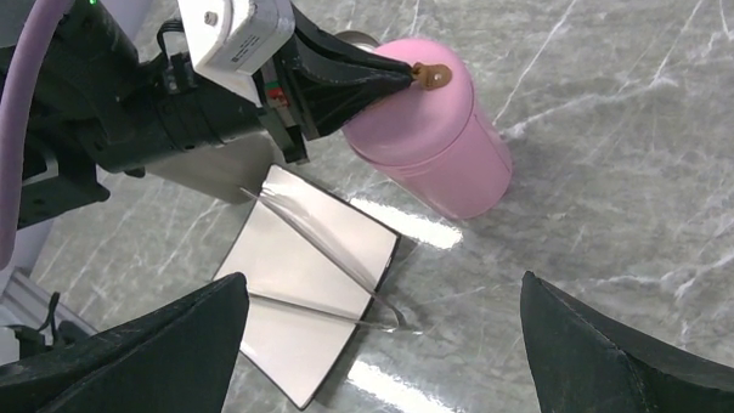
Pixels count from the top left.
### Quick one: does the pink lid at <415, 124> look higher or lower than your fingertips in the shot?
Higher.

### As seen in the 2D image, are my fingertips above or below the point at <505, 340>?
Above.

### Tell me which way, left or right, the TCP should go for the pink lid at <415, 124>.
Right.

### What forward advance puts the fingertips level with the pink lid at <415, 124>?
20.7 cm.

